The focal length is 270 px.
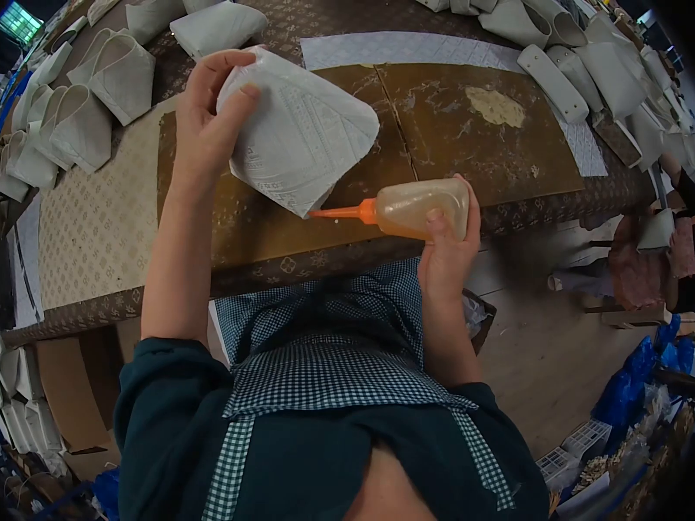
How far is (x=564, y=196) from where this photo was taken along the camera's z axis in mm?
380

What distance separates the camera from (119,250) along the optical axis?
0.344 metres

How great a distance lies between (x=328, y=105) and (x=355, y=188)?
0.162 metres

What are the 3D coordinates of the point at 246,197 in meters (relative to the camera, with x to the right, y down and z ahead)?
(-0.144, -0.091, 0.354)

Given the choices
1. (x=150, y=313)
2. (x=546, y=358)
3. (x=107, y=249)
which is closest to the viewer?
(x=150, y=313)

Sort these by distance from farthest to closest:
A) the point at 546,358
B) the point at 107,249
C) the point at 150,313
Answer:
the point at 546,358 > the point at 107,249 > the point at 150,313

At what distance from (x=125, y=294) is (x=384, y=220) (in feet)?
1.442

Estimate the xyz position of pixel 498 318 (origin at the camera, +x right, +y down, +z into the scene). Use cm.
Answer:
(73.4, 27.5, 111.5)

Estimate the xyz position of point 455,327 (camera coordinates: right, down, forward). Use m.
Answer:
(0.139, 0.085, 0.315)

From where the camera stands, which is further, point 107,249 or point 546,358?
point 546,358

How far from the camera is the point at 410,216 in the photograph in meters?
0.275

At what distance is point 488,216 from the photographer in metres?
0.374

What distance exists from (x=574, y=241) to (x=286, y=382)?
5.073 ft

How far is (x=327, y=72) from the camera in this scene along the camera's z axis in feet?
1.230

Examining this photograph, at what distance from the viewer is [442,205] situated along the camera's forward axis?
259 mm

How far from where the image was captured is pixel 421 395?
23.5 cm

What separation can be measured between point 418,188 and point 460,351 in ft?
0.710

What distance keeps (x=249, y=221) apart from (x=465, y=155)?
0.345m

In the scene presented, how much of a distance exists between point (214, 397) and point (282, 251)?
21.0 cm

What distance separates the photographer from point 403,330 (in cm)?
50.9

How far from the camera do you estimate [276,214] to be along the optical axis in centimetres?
35.3
